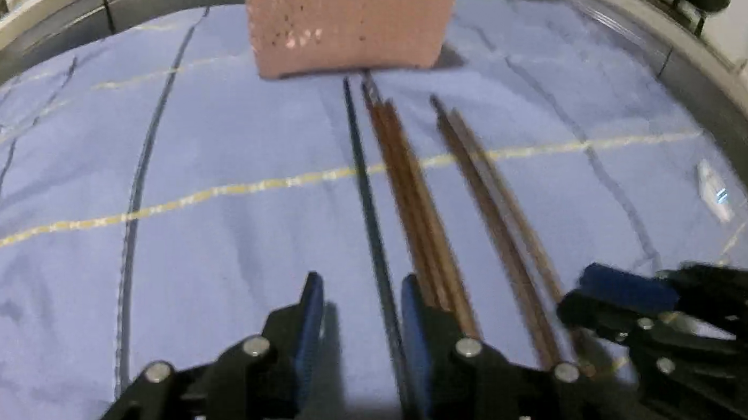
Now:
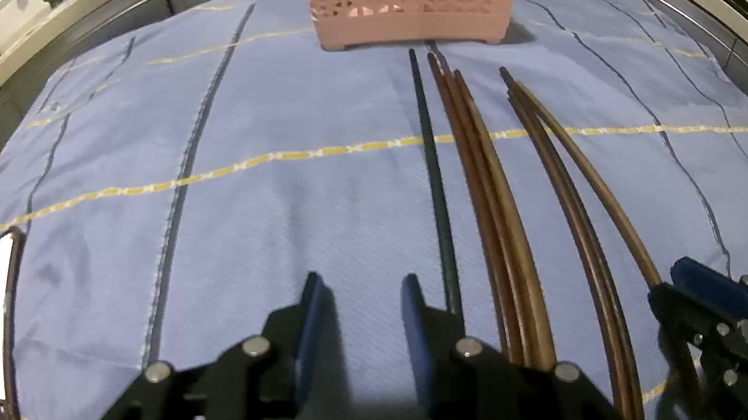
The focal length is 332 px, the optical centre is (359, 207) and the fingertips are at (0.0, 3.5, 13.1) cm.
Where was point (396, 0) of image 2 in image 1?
[334, 30]
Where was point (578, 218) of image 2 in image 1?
[503, 238]
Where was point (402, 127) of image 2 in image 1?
[336, 158]
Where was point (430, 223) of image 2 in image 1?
[365, 253]
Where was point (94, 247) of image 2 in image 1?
[53, 282]
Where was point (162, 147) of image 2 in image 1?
[111, 178]
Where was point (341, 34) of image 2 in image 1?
[278, 64]
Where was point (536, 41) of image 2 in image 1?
[467, 66]
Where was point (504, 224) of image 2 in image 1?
[434, 248]
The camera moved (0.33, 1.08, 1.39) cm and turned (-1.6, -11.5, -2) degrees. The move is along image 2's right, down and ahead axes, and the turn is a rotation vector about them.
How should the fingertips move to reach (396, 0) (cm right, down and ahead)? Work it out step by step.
Match in image 1: (334, 30)
Lens distortion: too large to triangulate
Depth by eye ≈ 19.9 cm
Right of the camera ≈ 2.6 cm
Down from the camera ≈ -14.6 cm
From the fingertips = (right, down, depth) - fingertips = (2.6, -14.6, 19.9) - (0.0, 3.5, 13.1) = (2.6, -18.1, 6.8) cm
Between the fingers? no
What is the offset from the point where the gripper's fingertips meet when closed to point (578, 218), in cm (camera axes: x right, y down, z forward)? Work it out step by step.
Match in image 1: (503, 238)
Lens distortion: too large to triangulate
Depth by eye ≈ 13.7 cm
Right of the camera ≈ 10.8 cm
Down from the camera ≈ 0.5 cm
From the fingertips = (right, down, depth) - fingertips = (10.8, 0.5, 13.7) - (0.0, 3.5, 13.1) = (10.8, -3.0, 0.6) cm
Between the fingers? no
